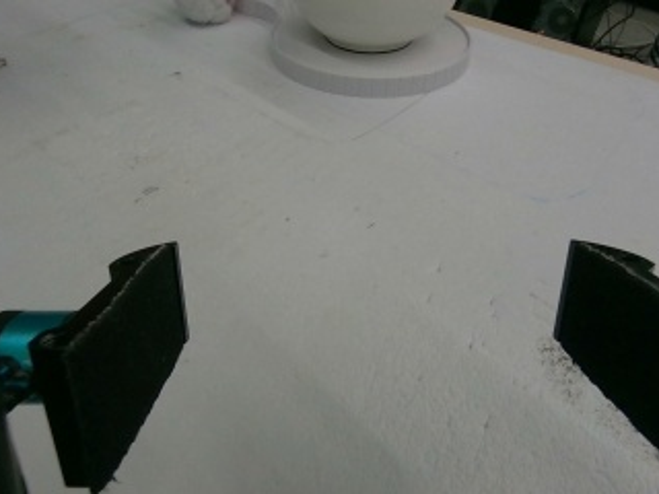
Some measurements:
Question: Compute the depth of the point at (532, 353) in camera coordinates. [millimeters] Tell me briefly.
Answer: In this image, the depth of the point at (532, 353) is roughly 181 mm.

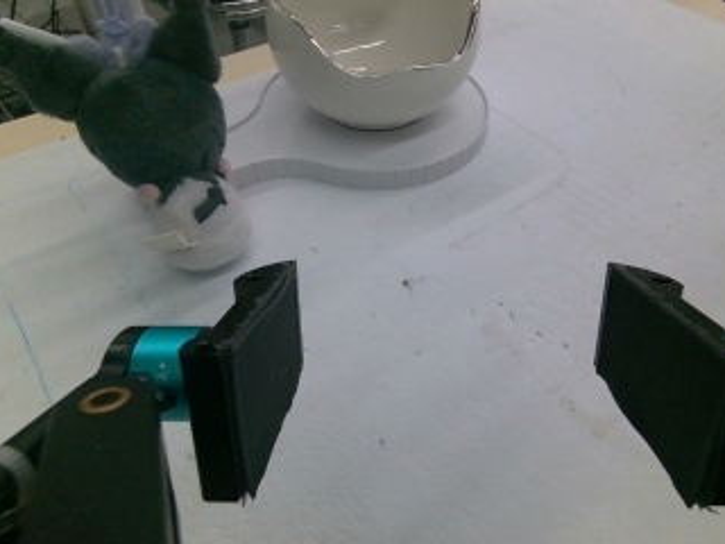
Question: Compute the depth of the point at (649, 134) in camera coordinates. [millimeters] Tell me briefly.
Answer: In this image, the depth of the point at (649, 134) is roughly 354 mm.

